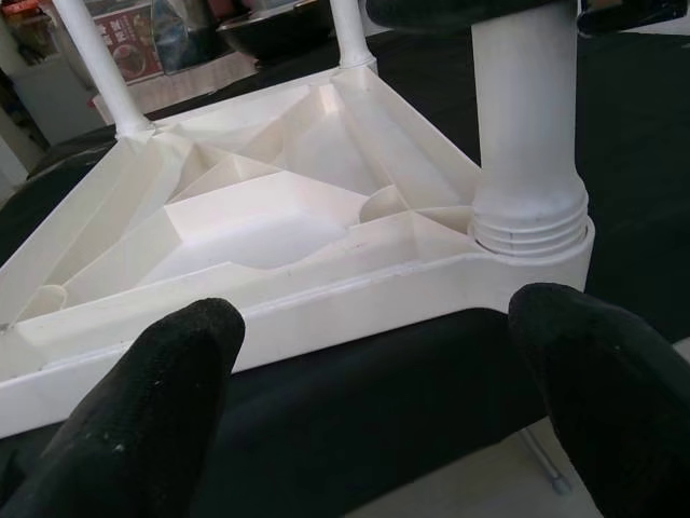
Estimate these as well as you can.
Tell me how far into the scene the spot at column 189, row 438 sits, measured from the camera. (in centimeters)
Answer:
About 6.9 centimeters
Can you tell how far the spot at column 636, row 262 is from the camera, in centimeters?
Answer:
About 24.4 centimeters
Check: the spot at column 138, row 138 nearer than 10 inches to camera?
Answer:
No
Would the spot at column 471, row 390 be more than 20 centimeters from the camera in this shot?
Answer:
Yes
